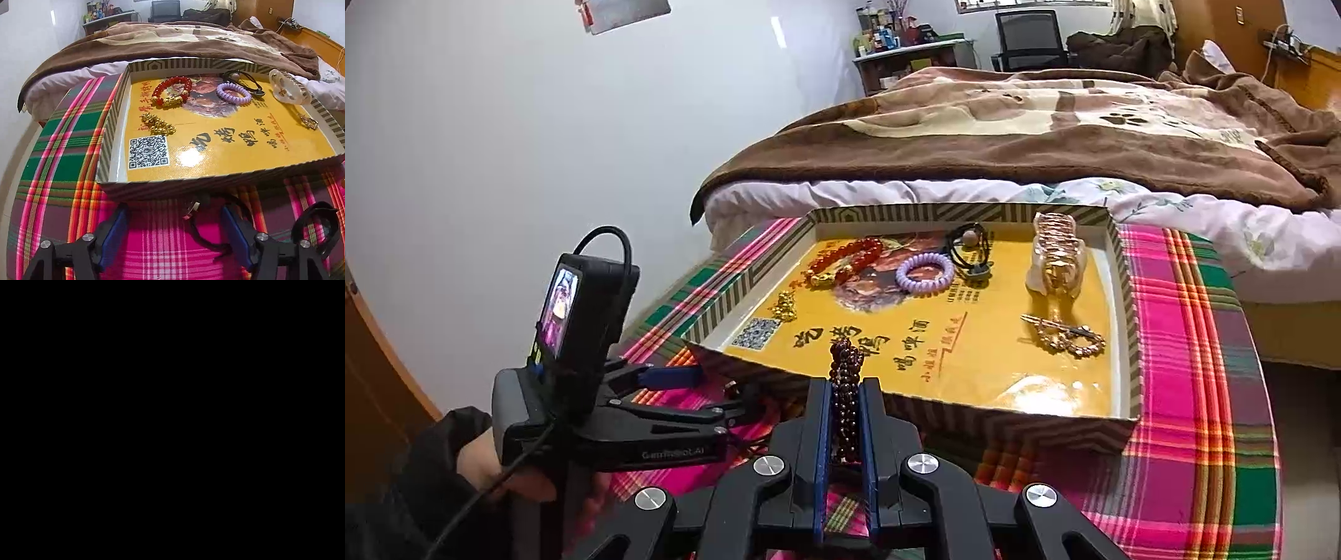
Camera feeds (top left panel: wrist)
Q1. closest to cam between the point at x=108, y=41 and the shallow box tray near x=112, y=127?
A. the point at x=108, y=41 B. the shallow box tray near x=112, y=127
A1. B

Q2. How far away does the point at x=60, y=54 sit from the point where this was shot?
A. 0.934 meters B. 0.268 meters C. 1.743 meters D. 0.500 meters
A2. D

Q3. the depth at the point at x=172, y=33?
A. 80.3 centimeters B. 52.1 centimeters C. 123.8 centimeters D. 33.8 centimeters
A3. A

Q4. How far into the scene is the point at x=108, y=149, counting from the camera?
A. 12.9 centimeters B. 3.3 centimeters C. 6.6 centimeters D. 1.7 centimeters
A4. A

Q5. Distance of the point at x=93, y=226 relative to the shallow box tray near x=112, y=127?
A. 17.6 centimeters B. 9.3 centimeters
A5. B

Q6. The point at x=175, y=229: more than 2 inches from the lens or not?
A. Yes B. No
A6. A

